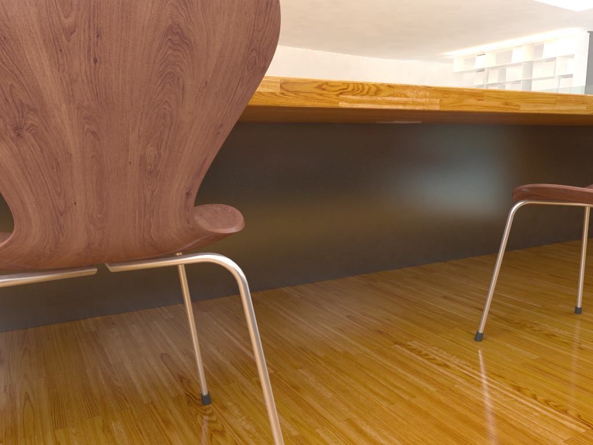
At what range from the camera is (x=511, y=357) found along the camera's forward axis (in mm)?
1188

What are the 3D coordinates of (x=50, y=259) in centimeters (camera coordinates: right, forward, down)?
(-26, 54, 4)

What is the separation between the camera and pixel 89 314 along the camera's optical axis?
57.8 inches

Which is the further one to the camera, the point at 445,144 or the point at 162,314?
the point at 445,144

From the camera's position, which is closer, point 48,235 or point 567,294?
point 48,235

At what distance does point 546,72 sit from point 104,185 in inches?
413

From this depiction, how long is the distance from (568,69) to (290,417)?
403 inches

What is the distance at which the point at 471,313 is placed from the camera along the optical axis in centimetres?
149

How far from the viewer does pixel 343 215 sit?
1846mm

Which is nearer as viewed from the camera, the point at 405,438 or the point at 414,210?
the point at 405,438

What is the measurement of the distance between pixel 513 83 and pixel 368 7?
3.91 m

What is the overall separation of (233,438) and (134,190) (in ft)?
1.71

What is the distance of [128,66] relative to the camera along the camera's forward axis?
1.65 ft

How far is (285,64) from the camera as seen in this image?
10804 mm

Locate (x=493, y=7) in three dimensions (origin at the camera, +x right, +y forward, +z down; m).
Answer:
(2.94, 7.64, -3.19)

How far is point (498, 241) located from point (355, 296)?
0.94 m

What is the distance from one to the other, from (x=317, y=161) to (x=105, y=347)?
2.96 feet

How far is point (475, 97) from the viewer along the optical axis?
1086 mm

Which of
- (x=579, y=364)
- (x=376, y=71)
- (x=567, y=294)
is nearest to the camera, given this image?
(x=579, y=364)

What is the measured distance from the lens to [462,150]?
6.85 feet

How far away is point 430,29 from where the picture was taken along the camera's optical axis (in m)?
9.05

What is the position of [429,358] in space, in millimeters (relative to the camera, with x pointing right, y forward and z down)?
(309, 1188, 314)

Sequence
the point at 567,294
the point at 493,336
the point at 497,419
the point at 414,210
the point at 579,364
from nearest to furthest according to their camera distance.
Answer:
the point at 497,419, the point at 579,364, the point at 493,336, the point at 567,294, the point at 414,210
